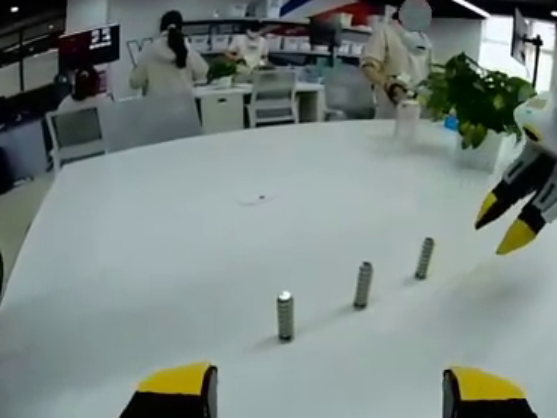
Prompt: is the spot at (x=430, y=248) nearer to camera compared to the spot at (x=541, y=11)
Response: Yes

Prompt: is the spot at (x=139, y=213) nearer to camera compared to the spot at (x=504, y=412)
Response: No

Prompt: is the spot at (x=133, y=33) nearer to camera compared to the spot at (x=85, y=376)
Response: No

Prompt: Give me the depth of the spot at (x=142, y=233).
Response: About 19.9 inches

